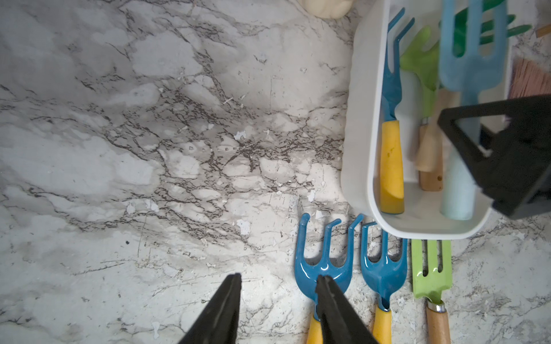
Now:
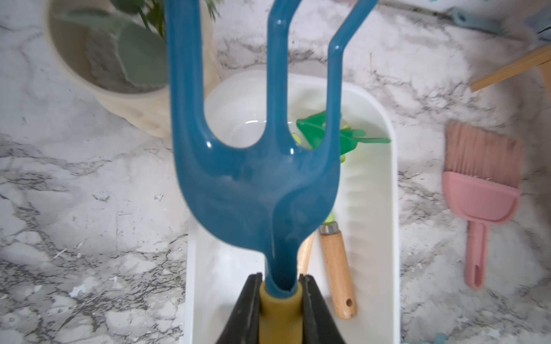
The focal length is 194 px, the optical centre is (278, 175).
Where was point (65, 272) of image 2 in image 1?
[231, 117]
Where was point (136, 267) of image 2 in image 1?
[283, 125]
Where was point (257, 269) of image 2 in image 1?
[370, 147]
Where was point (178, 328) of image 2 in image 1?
[311, 182]
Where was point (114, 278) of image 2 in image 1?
[267, 131]
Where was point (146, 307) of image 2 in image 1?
[289, 160]
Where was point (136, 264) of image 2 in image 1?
[283, 123]
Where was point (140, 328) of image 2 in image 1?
[283, 177]
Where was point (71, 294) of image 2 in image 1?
[235, 137]
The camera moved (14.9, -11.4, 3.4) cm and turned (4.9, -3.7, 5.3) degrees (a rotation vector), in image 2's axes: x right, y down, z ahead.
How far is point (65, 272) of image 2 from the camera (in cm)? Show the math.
Match in image 1: (231, 117)
Lens distortion: small, but non-square pixels can throw off triangulation
Depth by eye ≈ 17.0 cm
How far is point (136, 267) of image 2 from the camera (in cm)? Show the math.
Match in image 1: (283, 125)
Lens distortion: small, but non-square pixels can throw off triangulation
Depth by eye ≈ 18.1 cm
